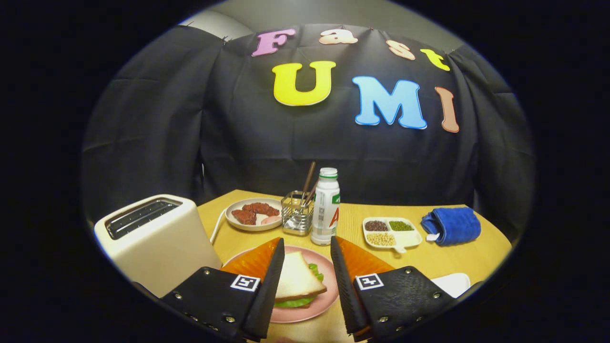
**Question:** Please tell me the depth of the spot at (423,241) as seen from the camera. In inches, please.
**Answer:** Approximately 12.0 inches

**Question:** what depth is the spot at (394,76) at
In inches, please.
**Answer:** Approximately 20.6 inches

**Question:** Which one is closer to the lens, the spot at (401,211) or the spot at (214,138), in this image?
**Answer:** The spot at (401,211)

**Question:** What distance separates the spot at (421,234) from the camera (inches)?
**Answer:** Approximately 13.4 inches

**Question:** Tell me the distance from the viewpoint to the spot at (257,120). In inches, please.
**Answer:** Approximately 26.4 inches

